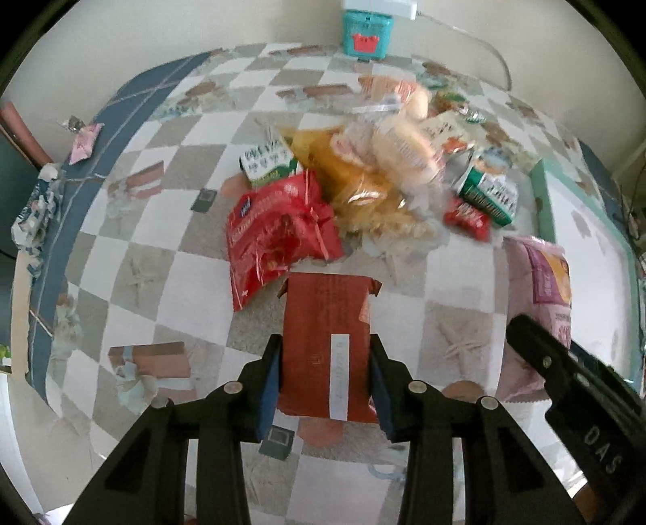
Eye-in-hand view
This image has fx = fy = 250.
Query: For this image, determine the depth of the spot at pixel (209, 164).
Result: Roughly 20.9 centimetres.
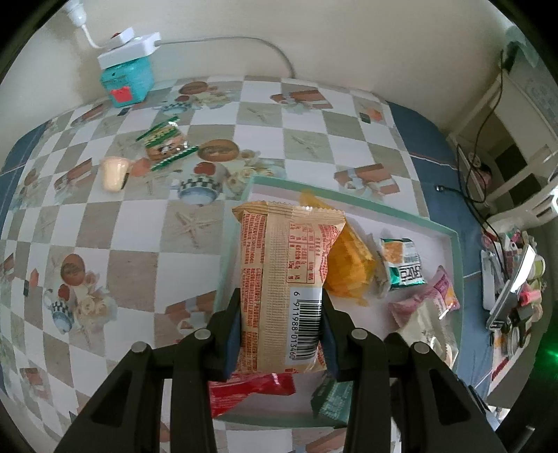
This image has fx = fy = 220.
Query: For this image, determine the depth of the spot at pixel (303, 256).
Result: Roughly 9.9 centimetres.
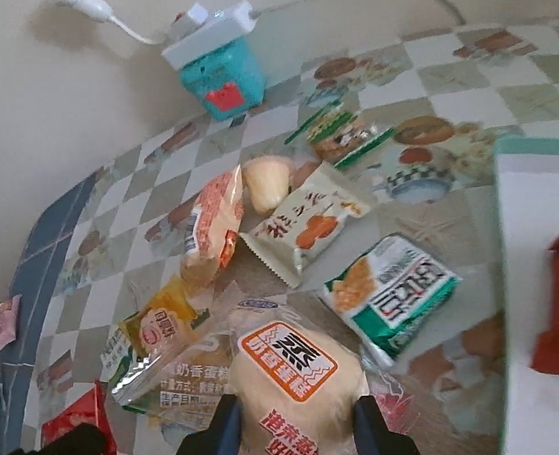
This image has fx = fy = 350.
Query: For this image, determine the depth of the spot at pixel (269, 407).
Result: Roughly 9.9 centimetres.
